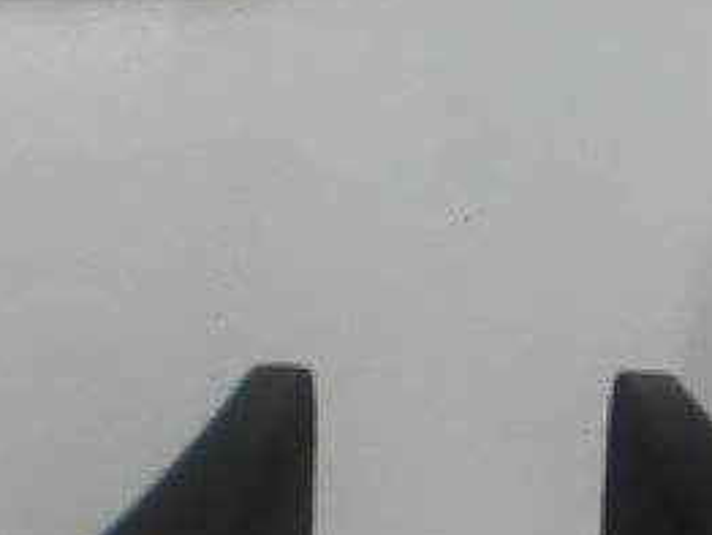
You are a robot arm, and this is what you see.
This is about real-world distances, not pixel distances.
Q: distance between the point at (x=569, y=289) and the point at (x=444, y=425)? Reply in plain English.
About 5.6cm apart.
What is the true 3D distance from the point at (x=23, y=126) to the point at (x=580, y=137)? Reply in plain English.
They're about 17.9cm apart.
What's the range from the camera to the point at (x=444, y=425)? Reply in plain English.
36.9cm, roughly.
